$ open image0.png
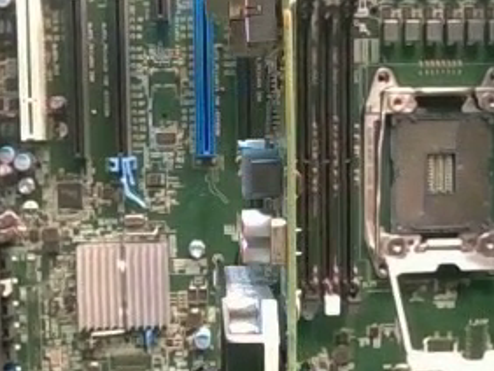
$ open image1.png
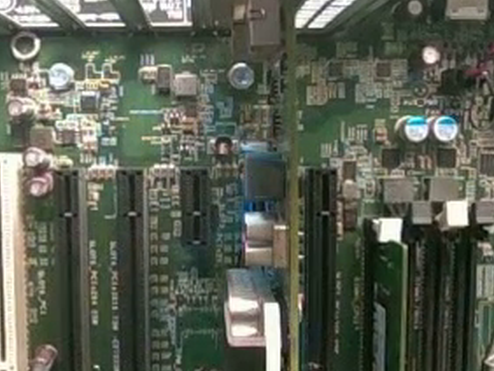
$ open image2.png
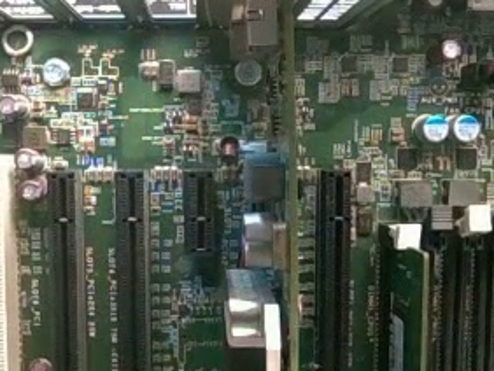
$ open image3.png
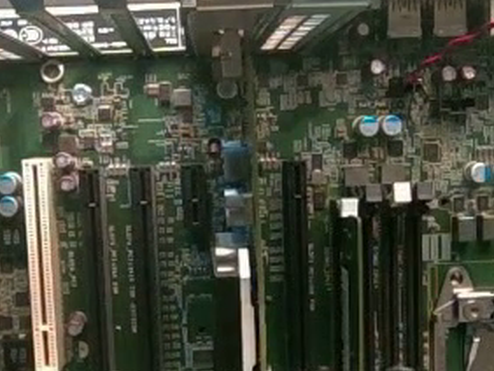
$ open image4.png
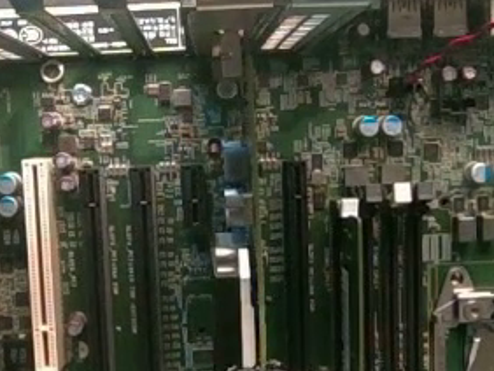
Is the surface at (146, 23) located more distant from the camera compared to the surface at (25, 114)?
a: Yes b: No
b

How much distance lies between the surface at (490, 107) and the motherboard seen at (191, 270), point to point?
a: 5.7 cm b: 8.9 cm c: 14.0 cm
c

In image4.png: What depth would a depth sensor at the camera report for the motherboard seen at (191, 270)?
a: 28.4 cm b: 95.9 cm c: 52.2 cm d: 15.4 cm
a

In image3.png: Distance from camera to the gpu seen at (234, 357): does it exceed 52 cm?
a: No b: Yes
a

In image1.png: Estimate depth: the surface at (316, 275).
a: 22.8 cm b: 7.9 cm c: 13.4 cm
a

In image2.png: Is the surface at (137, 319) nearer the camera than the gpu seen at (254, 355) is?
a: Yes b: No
b

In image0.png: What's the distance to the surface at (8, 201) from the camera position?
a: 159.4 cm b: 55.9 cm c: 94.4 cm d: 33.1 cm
d

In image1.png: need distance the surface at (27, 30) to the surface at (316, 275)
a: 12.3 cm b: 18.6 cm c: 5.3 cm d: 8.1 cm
a

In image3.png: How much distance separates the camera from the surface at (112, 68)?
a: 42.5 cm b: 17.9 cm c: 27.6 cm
c

